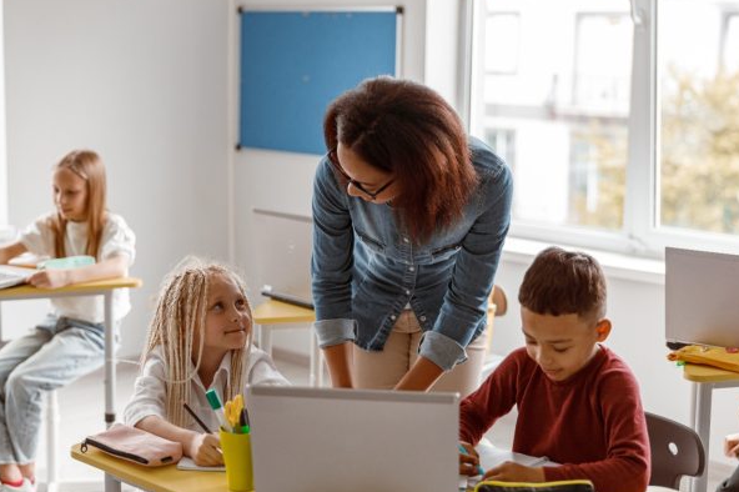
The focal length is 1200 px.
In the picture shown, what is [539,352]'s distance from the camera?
7.11 feet

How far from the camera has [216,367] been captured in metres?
2.46

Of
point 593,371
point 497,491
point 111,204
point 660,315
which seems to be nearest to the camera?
point 497,491

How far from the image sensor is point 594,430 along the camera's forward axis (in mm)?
2159

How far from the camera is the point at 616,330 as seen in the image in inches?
164

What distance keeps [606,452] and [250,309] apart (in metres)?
0.81

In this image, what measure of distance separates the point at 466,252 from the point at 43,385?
1.69 metres

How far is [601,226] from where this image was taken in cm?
445

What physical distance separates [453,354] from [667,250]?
0.64 m

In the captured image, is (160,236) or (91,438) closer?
(91,438)

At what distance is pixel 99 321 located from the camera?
374 centimetres

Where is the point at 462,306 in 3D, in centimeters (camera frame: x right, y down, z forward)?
(18, 12, 236)

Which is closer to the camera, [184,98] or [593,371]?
[593,371]

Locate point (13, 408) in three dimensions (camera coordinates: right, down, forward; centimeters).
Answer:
(-104, 48, 350)

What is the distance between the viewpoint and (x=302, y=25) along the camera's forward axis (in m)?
4.97

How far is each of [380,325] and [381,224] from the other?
23 cm

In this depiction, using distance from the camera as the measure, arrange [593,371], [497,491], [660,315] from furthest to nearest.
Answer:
[660,315]
[593,371]
[497,491]

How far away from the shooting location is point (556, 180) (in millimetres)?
4545

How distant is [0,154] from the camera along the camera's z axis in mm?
4605

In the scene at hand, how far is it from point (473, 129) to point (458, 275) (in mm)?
2465

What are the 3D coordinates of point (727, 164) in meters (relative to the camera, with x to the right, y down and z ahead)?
(1.21, -0.28, 4.08)

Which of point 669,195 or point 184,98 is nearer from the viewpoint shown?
point 669,195

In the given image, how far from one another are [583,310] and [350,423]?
24.2 inches
